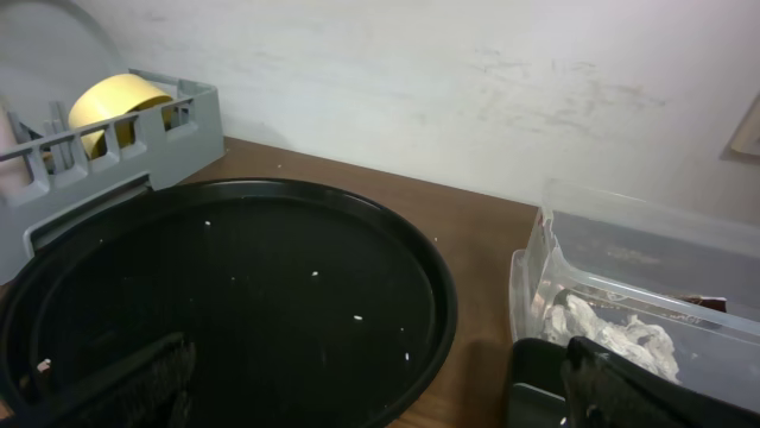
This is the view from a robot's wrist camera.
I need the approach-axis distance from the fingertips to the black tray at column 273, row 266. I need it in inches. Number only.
10.0

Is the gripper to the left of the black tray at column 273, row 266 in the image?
nope

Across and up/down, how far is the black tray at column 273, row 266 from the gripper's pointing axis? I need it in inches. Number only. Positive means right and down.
-4.1, 5.4

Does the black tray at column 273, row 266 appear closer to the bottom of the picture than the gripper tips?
nope

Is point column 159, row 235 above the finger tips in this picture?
yep

